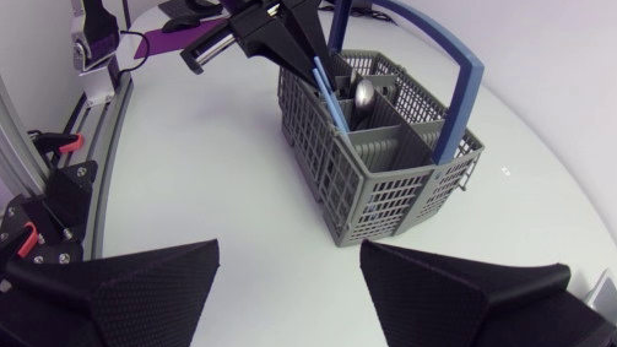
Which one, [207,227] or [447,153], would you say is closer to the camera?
[447,153]

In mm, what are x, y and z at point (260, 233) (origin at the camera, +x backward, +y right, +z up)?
(-289, -50, -64)

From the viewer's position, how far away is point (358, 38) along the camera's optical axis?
0.75m

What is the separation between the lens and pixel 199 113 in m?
0.42

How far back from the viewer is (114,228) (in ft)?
0.86

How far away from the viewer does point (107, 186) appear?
0.29 meters

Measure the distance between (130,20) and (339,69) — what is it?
2.89 metres

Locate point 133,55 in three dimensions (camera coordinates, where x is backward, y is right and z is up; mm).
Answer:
(-586, -461, 316)

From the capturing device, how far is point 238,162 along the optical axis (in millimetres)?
356

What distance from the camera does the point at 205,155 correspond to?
0.36 metres

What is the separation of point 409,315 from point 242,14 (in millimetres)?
219

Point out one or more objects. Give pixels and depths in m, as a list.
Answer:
- metal spoon (364, 91): 0.278 m
- basket (384, 195): 0.230 m

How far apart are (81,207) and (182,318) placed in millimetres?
250

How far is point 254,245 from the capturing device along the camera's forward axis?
0.28 metres

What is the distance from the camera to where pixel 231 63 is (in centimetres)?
56.0

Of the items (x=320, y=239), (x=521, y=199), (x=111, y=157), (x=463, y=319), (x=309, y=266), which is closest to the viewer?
(x=463, y=319)

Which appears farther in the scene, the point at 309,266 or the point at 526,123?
the point at 526,123

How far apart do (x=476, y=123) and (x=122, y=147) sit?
657 mm
